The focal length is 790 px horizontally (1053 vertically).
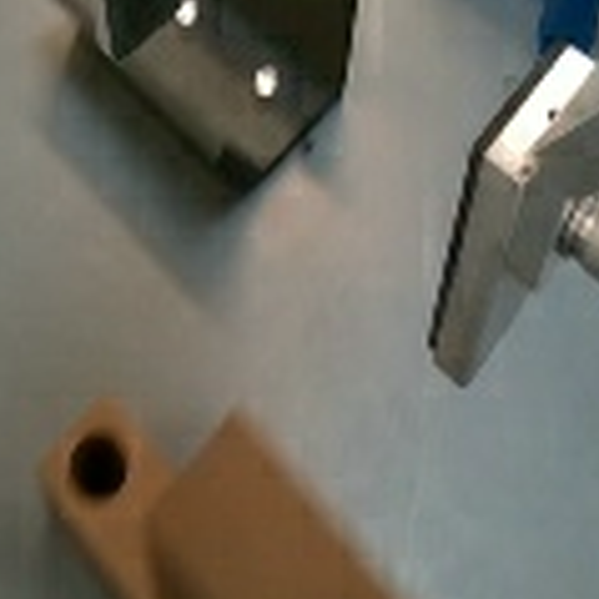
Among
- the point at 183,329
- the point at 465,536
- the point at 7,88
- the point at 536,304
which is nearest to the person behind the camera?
the point at 465,536

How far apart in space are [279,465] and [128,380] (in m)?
0.134

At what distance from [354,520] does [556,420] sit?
0.087 metres

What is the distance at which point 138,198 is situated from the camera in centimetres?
33.6

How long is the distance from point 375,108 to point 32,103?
0.159 m

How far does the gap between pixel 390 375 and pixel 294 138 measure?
9.4 cm

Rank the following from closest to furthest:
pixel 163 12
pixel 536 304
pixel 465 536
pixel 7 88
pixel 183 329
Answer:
pixel 163 12 < pixel 465 536 < pixel 183 329 < pixel 536 304 < pixel 7 88

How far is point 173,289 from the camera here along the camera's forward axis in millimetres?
318

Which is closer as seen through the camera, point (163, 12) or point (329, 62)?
point (163, 12)

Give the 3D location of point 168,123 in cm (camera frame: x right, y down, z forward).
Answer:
(-6.0, -6.0, 35.5)

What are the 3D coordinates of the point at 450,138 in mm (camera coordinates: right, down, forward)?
(69, -56, 368)

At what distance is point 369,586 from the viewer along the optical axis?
0.169 m

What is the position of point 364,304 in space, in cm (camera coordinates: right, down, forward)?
(2.6, 0.2, 32.4)

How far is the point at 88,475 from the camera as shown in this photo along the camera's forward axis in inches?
10.41

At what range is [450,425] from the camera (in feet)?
0.996

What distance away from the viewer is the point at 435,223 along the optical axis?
0.346 m

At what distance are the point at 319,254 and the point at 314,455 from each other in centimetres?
7.0

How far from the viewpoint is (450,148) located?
1.200 ft

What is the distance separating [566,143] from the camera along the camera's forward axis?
106 millimetres

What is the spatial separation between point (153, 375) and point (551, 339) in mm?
160

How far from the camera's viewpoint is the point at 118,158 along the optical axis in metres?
0.345

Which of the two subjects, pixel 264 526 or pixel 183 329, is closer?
pixel 264 526

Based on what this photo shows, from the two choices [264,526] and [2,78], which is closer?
[264,526]
